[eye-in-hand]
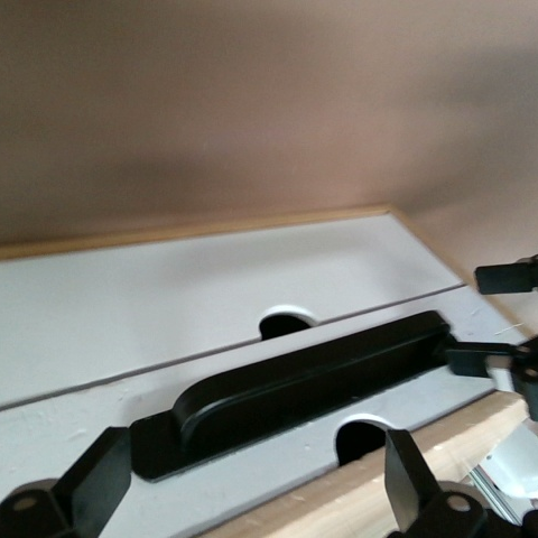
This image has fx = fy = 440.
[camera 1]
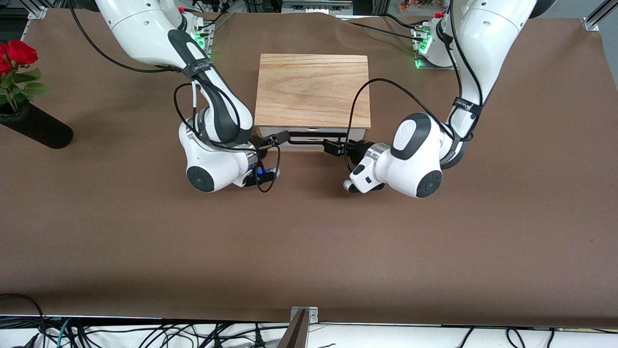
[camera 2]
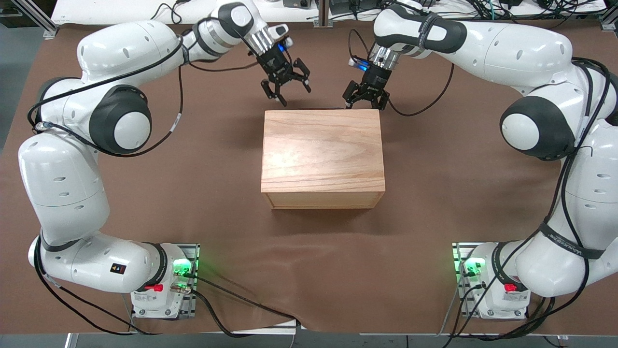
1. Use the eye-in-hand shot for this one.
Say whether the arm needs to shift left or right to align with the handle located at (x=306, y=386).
right
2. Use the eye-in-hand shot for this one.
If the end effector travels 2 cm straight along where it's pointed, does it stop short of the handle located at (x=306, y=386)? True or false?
true
